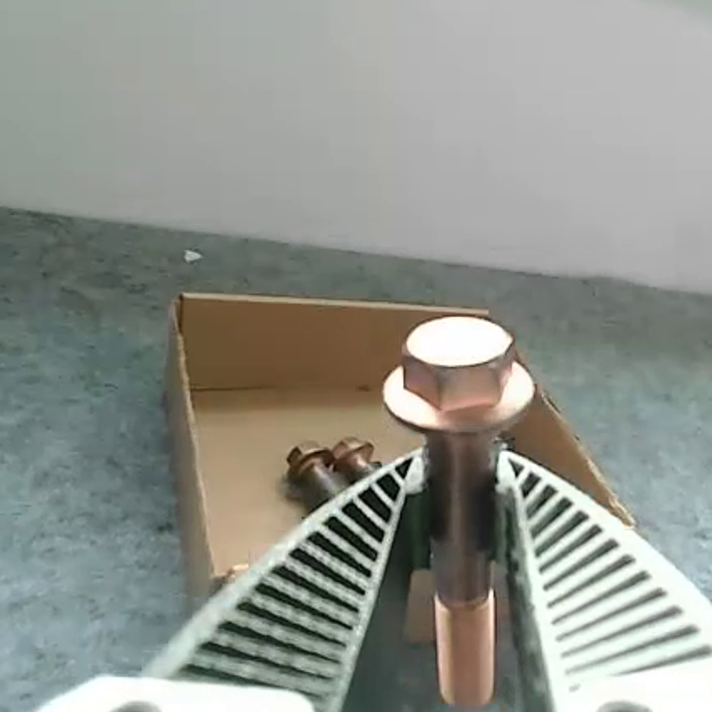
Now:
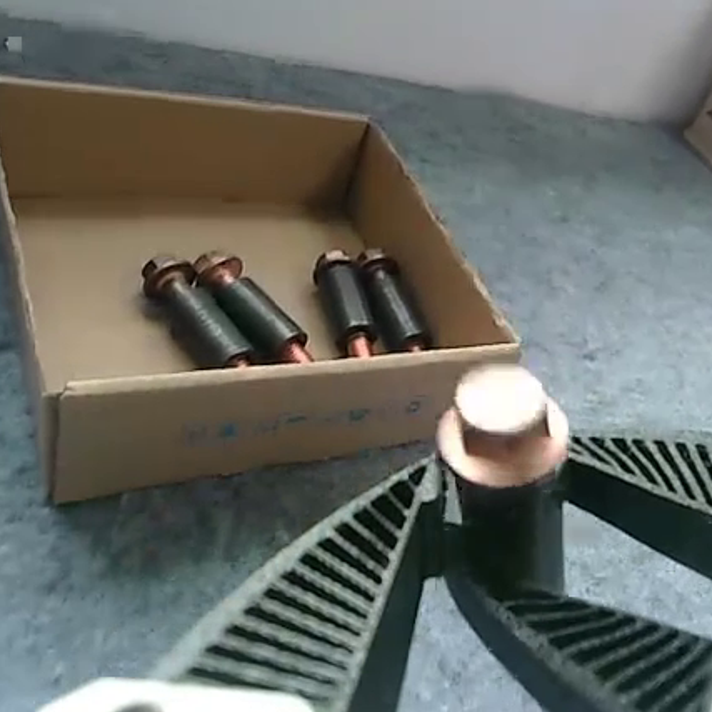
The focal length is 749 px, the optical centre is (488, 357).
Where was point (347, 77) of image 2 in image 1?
[463, 271]
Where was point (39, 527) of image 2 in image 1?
hidden
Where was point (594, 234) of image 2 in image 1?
[698, 410]
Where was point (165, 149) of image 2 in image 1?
[312, 347]
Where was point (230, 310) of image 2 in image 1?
hidden
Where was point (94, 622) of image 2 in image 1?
out of view
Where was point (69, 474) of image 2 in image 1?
hidden
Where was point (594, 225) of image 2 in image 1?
[698, 402]
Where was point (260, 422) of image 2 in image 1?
hidden
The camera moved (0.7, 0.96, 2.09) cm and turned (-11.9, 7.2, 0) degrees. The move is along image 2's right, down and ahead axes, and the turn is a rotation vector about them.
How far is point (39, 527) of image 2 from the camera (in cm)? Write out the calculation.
In image 1: hidden, so can't triangulate
Depth by eye ≈ 21.6 cm
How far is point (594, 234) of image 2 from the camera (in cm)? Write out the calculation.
In image 1: (698, 410)
Lens distortion: small
Without the rotation = (698, 410) rotated by (11.9, -7.2, 0) degrees = (600, 254)
Disparity in y = 254 - 234 = 20 px
Pixels from centre = 254 - 357 = -103 px
Depth = (focal length · move down - pixels from centre · move ahead) / disparity = (749 · 0.96 - (-103) · 2.09) / 20 = (719.04 - (-215.27)) / 20 = 934.31 / 20 = 46.7 cm
